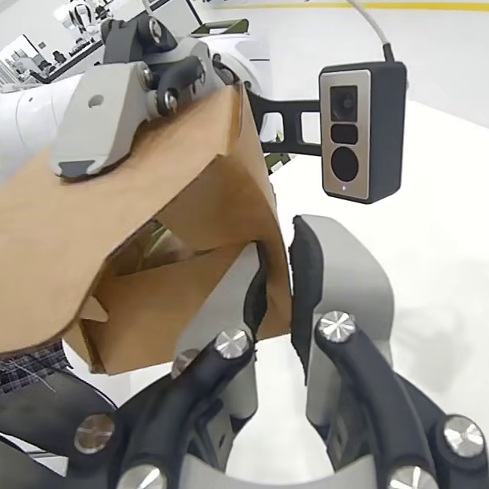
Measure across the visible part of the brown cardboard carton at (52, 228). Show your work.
Actual size ~ 7.2 cm
Edges: (35, 155), (84, 359)
Apparent size = sqrt((84 - 35)**2 + (359 - 155)**2) = 210 px
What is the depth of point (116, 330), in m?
0.129
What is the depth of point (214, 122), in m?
0.119
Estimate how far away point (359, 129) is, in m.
0.171
